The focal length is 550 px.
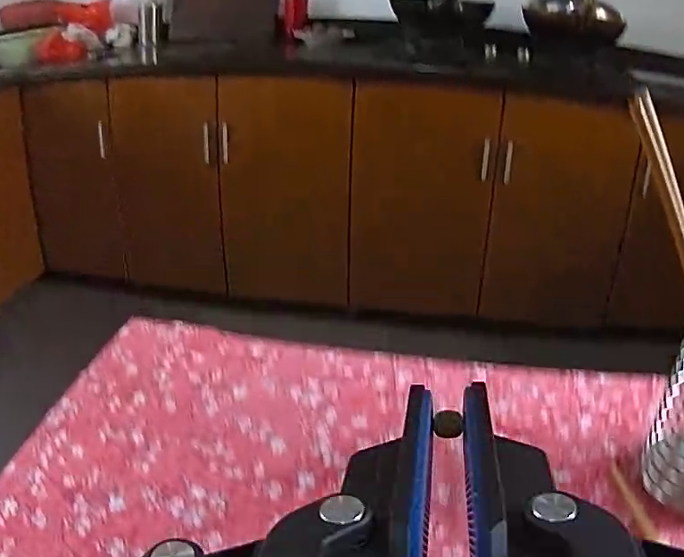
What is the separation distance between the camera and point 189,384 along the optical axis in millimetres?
414

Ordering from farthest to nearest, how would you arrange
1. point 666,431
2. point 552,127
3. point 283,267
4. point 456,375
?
point 283,267 → point 552,127 → point 456,375 → point 666,431

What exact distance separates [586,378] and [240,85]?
1.23m

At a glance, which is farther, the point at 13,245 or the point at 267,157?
the point at 13,245

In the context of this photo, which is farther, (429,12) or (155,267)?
(155,267)

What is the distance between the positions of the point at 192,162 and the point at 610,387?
4.433ft

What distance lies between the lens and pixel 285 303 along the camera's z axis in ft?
5.62

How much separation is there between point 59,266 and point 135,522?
1778mm

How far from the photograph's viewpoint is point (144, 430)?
0.37 m

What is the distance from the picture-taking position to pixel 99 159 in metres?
1.57

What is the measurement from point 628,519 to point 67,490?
35.7 centimetres

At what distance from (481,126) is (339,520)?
1.35 meters

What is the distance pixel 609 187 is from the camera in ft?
4.29

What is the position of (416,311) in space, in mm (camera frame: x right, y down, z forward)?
(215, 98, 1599)

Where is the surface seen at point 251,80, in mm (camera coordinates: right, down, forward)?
(-251, -510, 1373)

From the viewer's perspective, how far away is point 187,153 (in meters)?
1.50

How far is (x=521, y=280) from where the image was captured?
1484 millimetres

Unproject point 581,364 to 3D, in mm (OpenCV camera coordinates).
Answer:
(658, 245, 1414)

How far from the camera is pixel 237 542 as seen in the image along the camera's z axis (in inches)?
11.38

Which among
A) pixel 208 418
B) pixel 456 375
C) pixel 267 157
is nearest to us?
pixel 208 418

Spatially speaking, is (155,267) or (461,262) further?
(155,267)

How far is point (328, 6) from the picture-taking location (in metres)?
1.77

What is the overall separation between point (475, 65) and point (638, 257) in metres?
0.70
